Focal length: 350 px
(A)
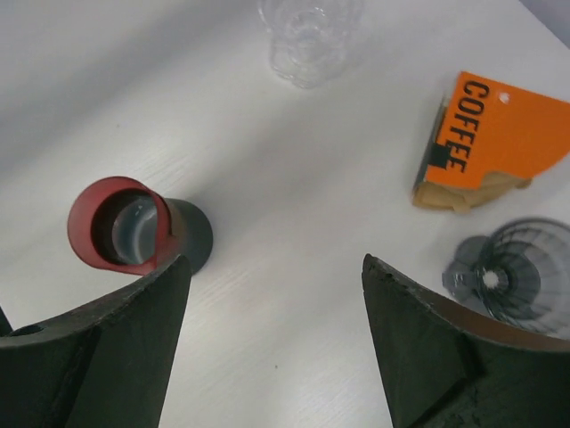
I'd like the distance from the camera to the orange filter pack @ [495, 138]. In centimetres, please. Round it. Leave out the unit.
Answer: 33
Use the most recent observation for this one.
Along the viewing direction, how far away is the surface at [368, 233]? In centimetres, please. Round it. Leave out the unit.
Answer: 38
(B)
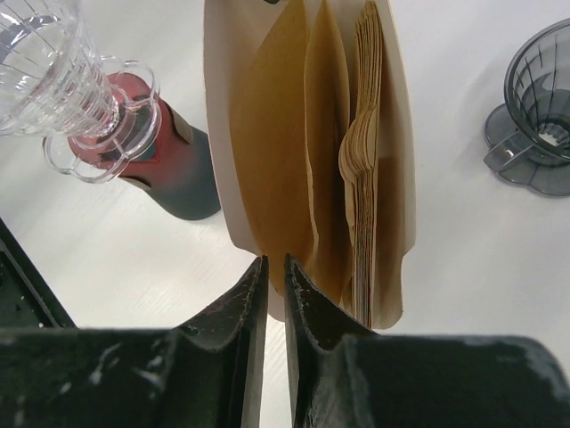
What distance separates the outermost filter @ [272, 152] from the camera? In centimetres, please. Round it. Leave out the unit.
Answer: 14
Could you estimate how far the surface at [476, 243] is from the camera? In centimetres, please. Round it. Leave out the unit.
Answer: 28
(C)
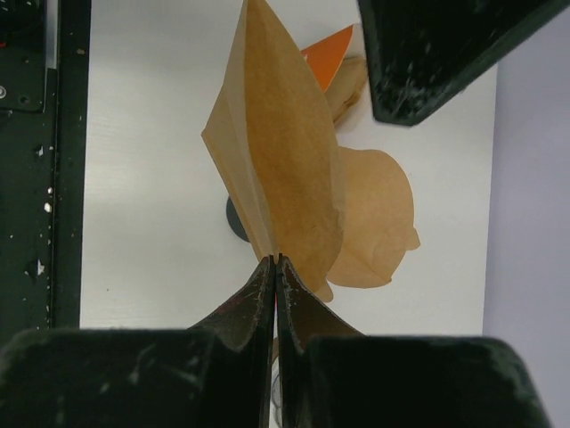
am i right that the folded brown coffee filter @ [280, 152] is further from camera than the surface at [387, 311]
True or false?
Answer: False.
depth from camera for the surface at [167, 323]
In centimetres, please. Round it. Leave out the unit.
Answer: 42
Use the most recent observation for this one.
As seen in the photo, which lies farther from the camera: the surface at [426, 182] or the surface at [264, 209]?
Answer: surface at [426, 182]
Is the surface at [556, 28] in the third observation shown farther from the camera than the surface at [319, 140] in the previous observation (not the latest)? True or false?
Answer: True.
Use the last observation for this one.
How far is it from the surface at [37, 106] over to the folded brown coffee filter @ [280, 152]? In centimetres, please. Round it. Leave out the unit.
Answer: 35
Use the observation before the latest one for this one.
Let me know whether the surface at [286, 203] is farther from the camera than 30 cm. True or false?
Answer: False.
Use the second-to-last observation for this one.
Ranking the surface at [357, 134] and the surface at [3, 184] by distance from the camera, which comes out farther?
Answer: surface at [3, 184]
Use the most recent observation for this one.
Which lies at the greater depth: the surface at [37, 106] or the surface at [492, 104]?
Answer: surface at [492, 104]
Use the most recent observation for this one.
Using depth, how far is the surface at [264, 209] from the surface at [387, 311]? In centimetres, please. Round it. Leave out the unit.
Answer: 50
